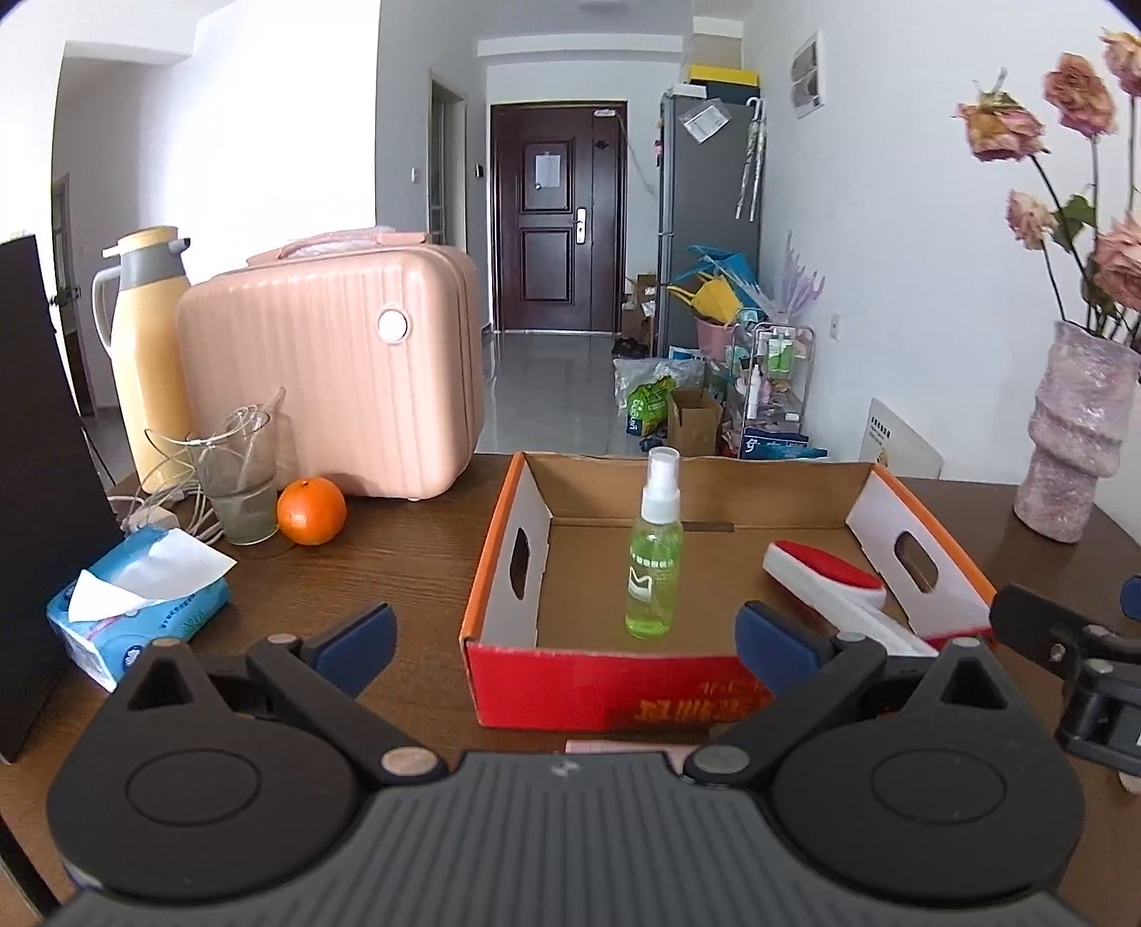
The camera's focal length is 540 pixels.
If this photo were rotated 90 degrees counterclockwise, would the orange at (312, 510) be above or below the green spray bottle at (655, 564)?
below
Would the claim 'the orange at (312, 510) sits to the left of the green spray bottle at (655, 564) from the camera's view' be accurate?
yes
